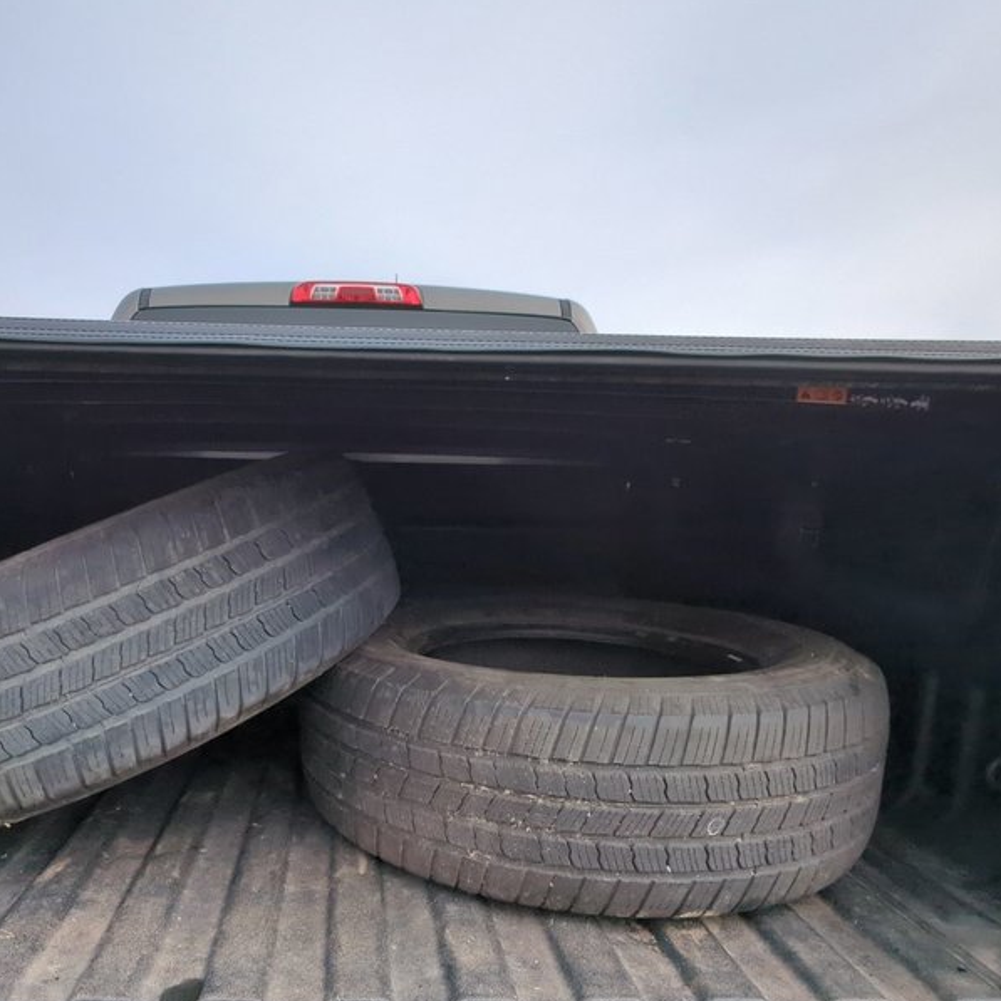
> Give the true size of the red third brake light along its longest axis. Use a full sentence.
At full length, the red third brake light measures close to 35cm.
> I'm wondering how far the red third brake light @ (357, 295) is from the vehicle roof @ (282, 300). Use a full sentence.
Between the vehicle roof @ (282, 300) and the red third brake light @ (357, 295), the distance is 36cm.
